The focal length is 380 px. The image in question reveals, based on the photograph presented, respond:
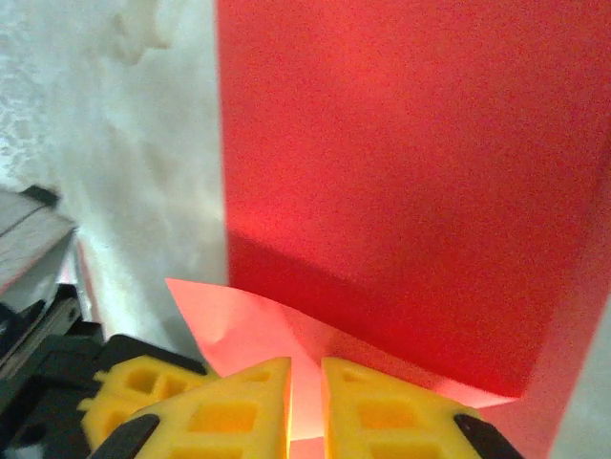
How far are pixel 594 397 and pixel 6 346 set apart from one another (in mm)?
170

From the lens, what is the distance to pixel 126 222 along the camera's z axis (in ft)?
0.62

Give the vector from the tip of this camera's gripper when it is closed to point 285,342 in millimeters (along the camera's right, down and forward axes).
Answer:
(-6, -5, 12)

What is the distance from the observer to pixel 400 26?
0.07 m

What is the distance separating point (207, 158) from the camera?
125 mm

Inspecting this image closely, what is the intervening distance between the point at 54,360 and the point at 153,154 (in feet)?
0.27

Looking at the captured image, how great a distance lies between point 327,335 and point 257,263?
35 millimetres

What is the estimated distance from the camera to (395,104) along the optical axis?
75 mm

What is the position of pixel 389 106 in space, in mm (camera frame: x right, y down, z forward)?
(17, -26, 76)

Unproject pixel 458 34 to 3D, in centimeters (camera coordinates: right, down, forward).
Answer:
(2.6, -3.4, 6.4)

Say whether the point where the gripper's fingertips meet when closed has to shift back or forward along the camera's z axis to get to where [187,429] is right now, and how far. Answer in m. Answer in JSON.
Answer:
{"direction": "back", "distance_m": 0.033}

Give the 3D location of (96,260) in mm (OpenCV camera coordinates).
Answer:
(-133, 17, 237)

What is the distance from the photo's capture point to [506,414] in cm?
7.4

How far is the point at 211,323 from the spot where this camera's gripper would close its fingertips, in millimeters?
47

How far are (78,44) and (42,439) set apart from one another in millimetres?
171

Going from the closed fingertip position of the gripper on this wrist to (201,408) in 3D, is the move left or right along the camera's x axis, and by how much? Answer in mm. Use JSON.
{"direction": "left", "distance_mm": 19}

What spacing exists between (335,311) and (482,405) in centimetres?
4.0

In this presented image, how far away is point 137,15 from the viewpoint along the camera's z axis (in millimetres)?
136

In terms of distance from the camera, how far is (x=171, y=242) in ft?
0.52

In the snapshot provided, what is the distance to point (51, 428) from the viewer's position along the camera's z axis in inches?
4.41

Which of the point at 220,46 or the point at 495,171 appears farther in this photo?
the point at 220,46

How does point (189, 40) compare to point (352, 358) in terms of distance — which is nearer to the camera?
point (352, 358)

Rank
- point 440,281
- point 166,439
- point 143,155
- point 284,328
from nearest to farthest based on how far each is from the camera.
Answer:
point 166,439 < point 440,281 < point 284,328 < point 143,155

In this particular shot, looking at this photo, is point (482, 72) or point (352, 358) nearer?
point (482, 72)

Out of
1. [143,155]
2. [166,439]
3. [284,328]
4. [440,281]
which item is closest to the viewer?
[166,439]

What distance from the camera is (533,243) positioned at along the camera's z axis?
0.209ft
